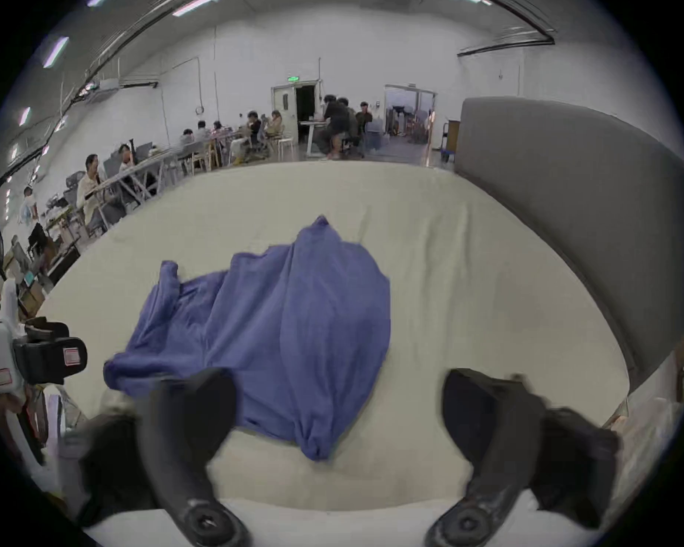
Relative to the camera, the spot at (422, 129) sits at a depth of 550.4 cm.
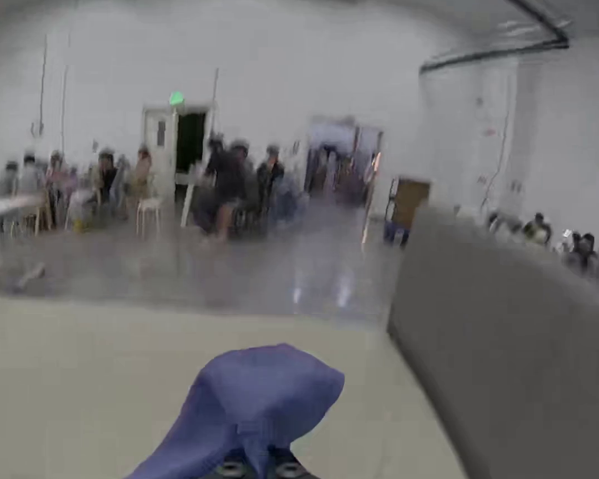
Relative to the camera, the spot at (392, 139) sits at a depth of 693.5 cm.
